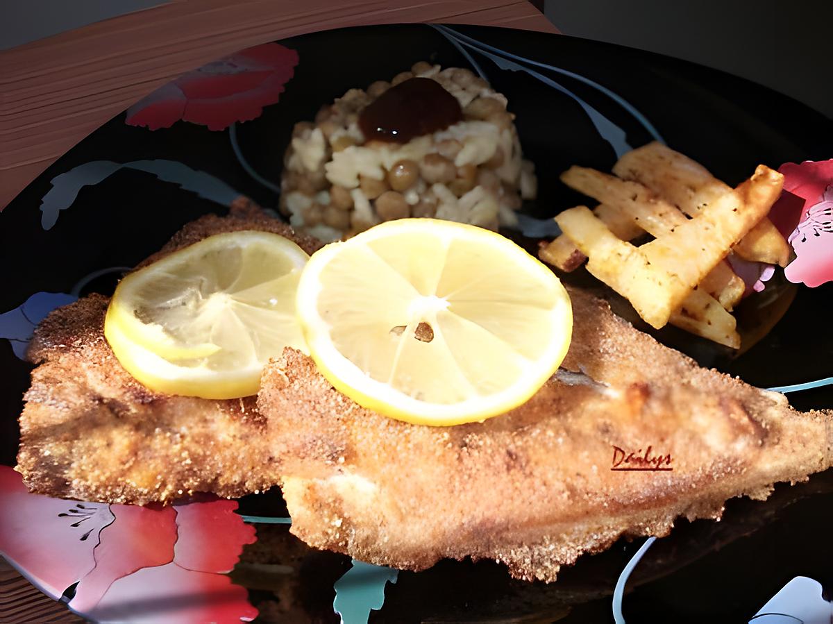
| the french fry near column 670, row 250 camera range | 302 mm. |
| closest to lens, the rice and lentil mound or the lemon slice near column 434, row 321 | The lemon slice. |
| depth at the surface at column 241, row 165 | 345 mm. |
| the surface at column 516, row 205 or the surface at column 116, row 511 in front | The surface at column 116, row 511. |
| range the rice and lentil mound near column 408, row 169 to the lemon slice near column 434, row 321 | 63 mm. |
